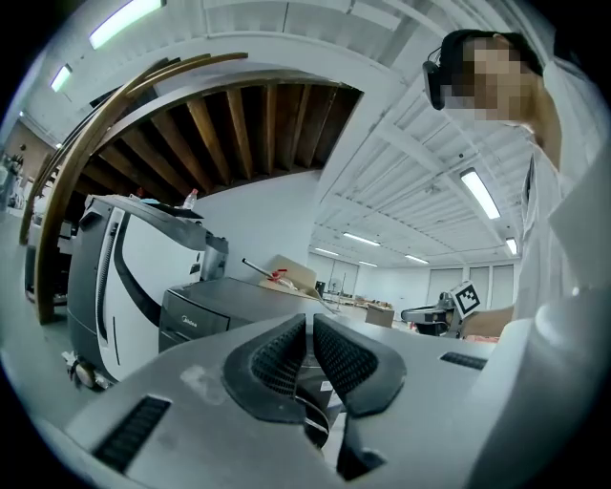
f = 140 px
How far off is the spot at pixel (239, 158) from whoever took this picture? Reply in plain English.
Roughly 1.26 m.
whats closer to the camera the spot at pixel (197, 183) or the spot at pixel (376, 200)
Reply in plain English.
Going with the spot at pixel (197, 183).
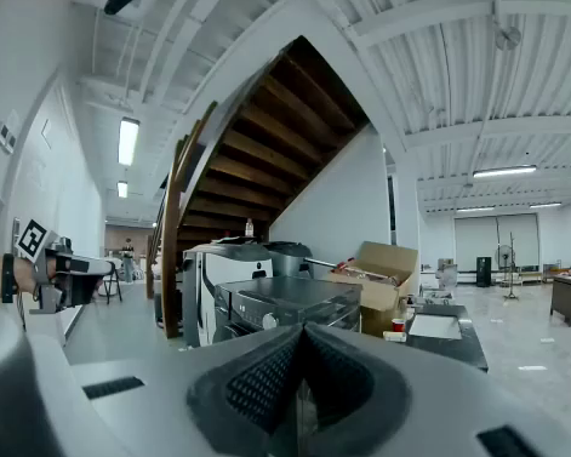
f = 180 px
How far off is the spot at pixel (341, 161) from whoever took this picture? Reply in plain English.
Roughly 1.99 m.
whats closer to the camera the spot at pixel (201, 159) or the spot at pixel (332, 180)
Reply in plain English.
Going with the spot at pixel (201, 159).
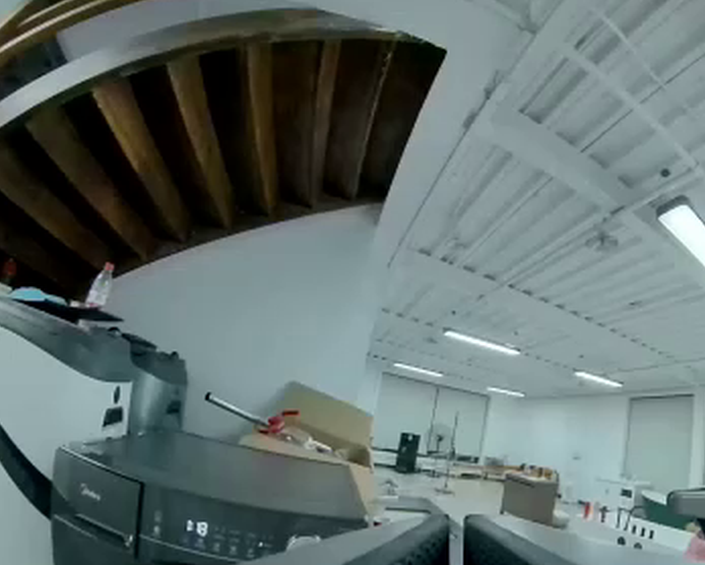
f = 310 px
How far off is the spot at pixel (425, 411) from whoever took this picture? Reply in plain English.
Roughly 5.15 m.
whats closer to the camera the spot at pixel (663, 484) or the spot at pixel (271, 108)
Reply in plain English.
Going with the spot at pixel (271, 108).
